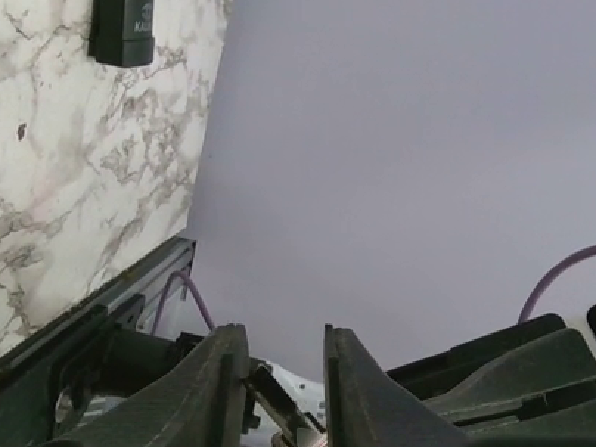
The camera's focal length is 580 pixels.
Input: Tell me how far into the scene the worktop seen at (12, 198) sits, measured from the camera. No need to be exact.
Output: Around 32 cm.
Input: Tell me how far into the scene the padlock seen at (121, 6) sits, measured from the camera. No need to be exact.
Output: Around 36 cm.
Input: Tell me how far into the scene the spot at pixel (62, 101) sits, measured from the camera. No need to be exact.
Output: Around 36 cm.
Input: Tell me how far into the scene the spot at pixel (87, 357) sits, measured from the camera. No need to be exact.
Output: Around 48 cm.
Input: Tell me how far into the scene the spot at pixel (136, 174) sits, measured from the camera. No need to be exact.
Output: Around 53 cm.
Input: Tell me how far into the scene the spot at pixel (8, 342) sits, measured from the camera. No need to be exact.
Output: Around 36 cm.
